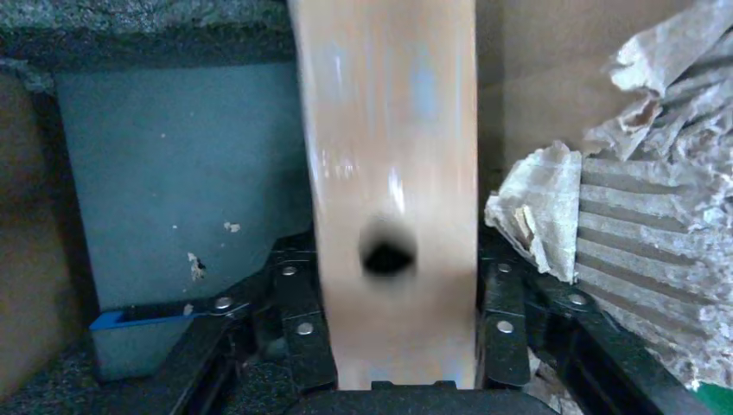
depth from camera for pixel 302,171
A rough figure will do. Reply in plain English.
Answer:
Looks like 23 centimeters.
